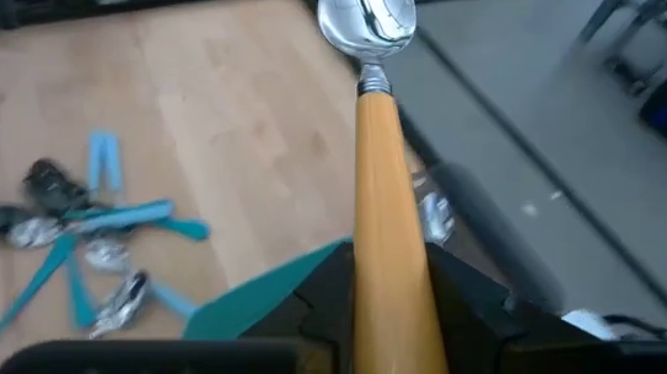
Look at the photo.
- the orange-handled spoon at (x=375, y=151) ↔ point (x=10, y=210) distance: 47.0 centimeters
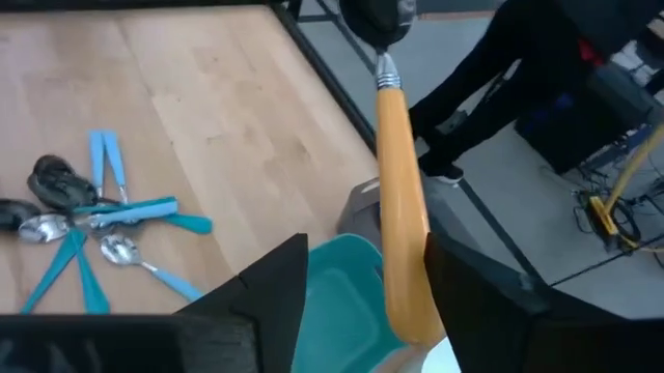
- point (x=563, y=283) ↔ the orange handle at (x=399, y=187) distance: 207.8 centimeters
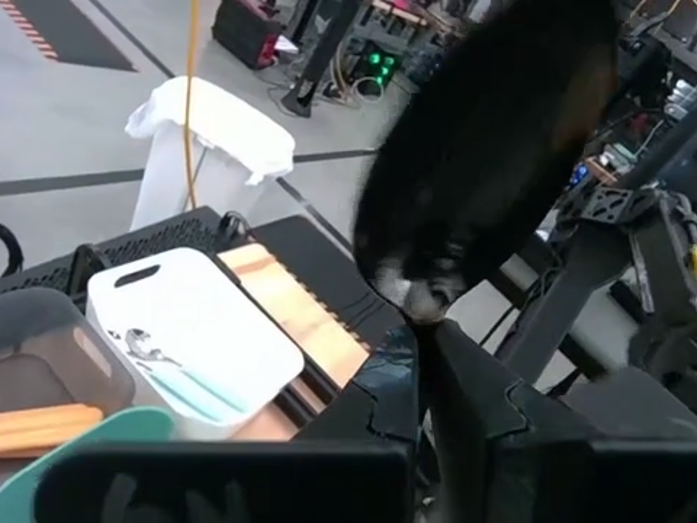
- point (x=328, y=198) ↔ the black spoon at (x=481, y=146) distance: 276.2 centimeters
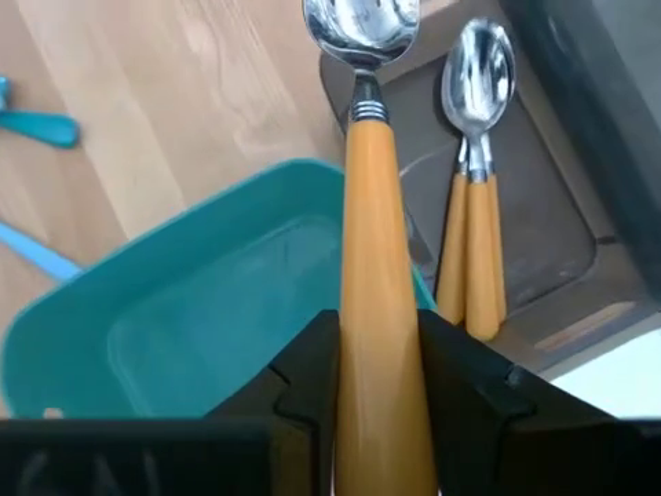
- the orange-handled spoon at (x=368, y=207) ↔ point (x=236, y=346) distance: 21.2 centimeters
